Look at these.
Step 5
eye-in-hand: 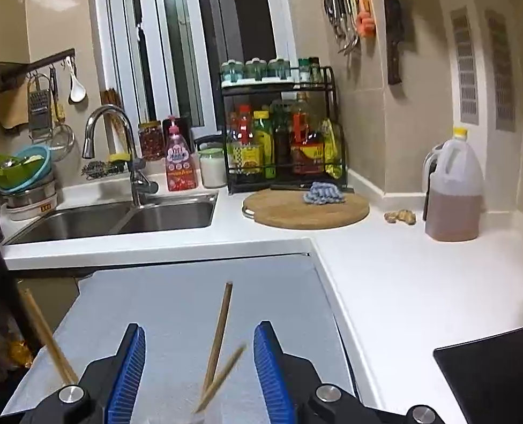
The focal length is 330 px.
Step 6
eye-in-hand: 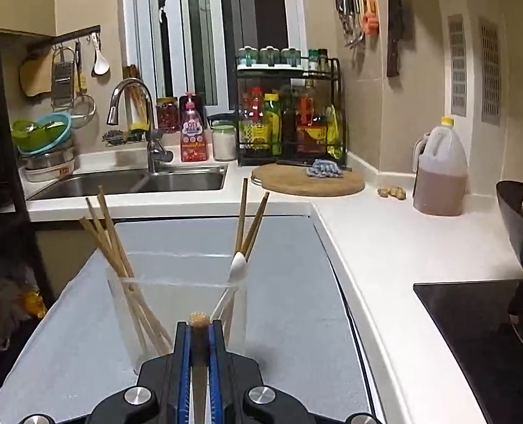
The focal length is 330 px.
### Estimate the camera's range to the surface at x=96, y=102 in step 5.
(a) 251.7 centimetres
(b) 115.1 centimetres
(b) 115.1 centimetres

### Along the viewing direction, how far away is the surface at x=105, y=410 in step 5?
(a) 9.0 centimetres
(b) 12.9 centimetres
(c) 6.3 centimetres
(c) 6.3 centimetres

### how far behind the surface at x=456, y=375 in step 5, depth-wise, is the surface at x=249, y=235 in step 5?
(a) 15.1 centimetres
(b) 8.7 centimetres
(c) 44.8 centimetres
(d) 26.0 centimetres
(c) 44.8 centimetres

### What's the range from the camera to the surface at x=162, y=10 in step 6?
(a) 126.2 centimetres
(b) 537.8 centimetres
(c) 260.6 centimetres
(a) 126.2 centimetres

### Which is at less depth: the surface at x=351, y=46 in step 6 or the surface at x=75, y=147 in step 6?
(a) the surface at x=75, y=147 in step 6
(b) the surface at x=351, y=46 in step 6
(b) the surface at x=351, y=46 in step 6

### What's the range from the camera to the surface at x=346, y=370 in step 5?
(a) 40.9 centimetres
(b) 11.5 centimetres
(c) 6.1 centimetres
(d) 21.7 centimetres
(a) 40.9 centimetres

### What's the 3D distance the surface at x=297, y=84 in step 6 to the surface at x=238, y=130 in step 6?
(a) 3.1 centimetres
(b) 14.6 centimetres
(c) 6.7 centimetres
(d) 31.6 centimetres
(d) 31.6 centimetres

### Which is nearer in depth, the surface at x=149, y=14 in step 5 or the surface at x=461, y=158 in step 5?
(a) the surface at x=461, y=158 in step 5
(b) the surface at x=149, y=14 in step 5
(a) the surface at x=461, y=158 in step 5

